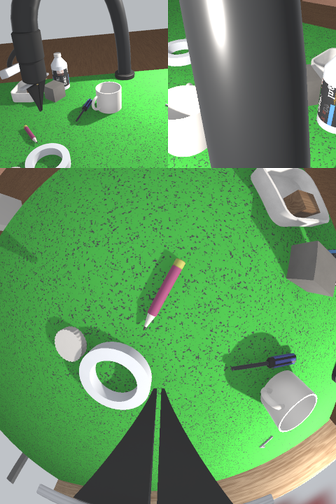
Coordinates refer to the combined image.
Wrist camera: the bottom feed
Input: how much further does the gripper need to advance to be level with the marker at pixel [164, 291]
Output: 0.095 meters along the approach axis.
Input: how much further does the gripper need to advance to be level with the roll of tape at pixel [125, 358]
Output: 0.085 meters along the approach axis.
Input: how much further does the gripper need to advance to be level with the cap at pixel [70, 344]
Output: 0.094 meters along the approach axis.
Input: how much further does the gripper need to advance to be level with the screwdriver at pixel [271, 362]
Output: 0.087 meters along the approach axis.
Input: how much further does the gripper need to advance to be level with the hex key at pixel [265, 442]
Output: 0.095 meters along the approach axis.
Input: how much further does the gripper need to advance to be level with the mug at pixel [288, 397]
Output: 0.042 meters along the approach axis.
